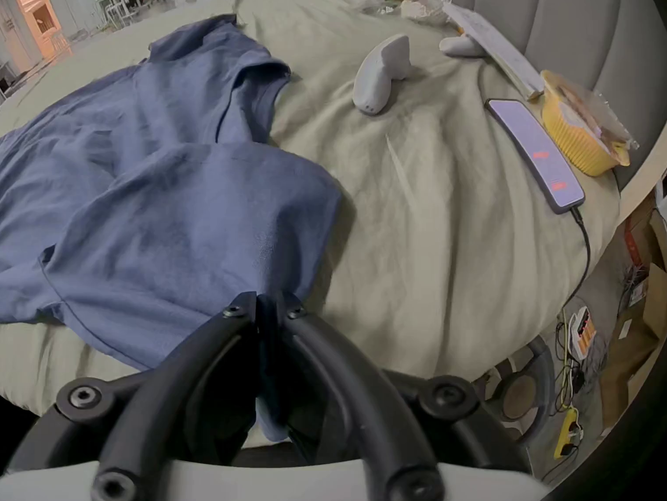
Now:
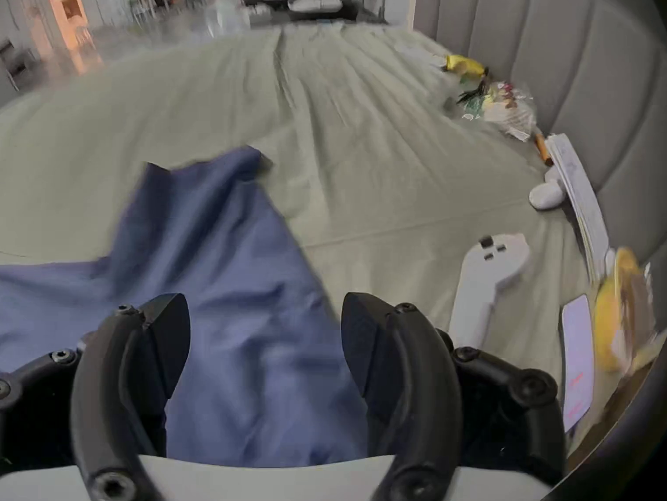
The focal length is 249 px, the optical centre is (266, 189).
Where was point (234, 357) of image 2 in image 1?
[198, 115]
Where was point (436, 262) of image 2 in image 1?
[341, 66]
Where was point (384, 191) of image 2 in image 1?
[303, 45]
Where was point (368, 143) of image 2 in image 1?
[295, 30]
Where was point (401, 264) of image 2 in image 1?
[313, 68]
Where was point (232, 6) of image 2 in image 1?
out of view
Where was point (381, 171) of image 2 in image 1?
[302, 38]
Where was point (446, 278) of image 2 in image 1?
[350, 72]
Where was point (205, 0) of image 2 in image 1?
out of view
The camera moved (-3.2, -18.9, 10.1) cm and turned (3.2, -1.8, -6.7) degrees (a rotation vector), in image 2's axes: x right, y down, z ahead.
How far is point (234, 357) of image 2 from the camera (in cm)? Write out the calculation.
Match in image 1: (198, 115)
Lens distortion: too large to triangulate
Depth by eye ≈ 15.1 cm
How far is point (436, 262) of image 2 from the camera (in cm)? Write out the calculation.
Match in image 1: (341, 66)
Lens distortion: too large to triangulate
Depth by eye ≈ 18.2 cm
